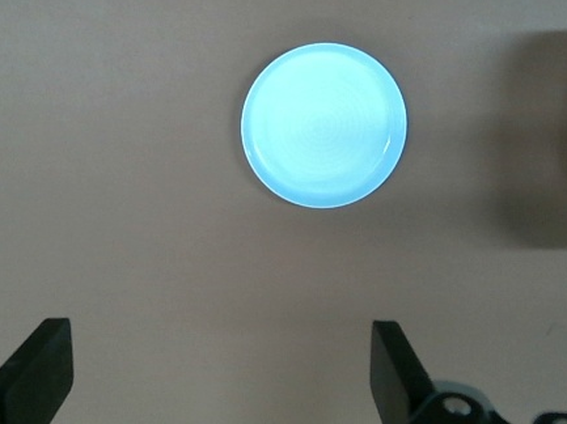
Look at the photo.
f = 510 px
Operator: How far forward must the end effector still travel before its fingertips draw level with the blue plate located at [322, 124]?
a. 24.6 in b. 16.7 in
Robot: b.
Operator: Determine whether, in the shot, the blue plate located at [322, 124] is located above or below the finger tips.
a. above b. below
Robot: a.
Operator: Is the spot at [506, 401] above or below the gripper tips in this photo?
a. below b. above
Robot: a.
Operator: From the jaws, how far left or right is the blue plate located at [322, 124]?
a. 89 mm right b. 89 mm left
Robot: a.
